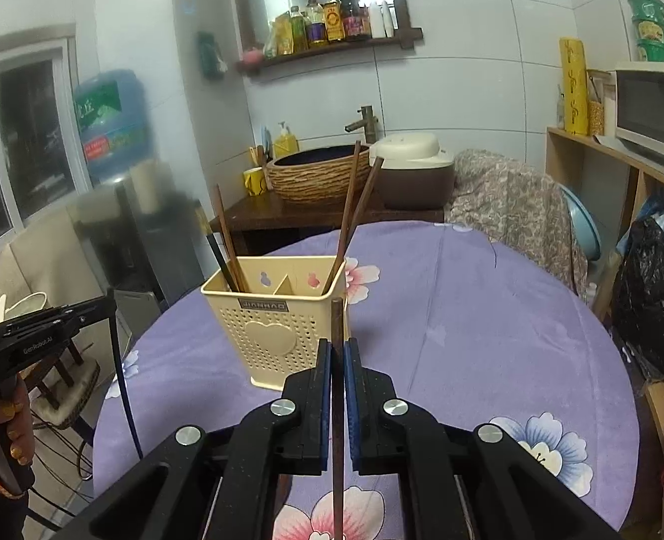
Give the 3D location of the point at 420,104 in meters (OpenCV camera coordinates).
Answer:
(0.343, -0.646, 1.040)

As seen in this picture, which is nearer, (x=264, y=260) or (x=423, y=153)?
(x=264, y=260)

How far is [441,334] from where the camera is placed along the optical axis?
39.2 cm

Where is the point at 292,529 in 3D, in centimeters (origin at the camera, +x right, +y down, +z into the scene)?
(-3.8, 23.9, 20.6)

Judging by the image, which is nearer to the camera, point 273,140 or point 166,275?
point 166,275

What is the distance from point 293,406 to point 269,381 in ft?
1.019

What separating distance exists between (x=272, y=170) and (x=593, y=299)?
47.33 inches

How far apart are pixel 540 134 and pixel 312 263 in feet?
3.915

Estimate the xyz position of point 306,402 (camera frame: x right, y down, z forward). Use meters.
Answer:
(-0.008, 0.038, 0.083)

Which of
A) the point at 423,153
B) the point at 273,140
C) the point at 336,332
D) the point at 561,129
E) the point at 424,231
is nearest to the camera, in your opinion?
the point at 336,332

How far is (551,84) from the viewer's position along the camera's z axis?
0.812 m

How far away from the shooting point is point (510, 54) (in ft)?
2.661

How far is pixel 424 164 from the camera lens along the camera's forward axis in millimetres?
709

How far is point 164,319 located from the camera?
0.529m

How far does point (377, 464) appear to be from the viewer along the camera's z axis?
63 mm

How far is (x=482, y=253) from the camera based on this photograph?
0.529 meters

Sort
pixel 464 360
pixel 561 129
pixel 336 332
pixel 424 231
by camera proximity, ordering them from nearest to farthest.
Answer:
pixel 336 332, pixel 464 360, pixel 424 231, pixel 561 129

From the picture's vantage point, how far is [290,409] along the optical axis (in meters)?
0.076

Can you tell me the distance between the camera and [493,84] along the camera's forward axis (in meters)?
0.906

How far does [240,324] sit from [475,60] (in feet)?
3.981

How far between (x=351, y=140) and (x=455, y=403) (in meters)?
1.125

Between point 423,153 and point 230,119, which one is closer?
point 423,153

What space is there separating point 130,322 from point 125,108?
34.67 inches
